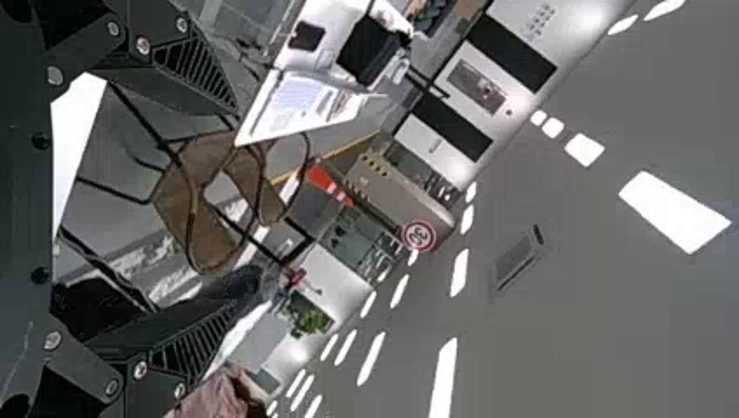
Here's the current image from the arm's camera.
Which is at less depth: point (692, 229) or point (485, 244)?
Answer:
point (692, 229)
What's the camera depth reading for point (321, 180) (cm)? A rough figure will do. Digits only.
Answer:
510
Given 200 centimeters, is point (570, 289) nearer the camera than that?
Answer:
nope
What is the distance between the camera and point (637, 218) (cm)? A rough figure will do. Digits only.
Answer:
270
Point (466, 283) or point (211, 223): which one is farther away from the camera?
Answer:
point (466, 283)
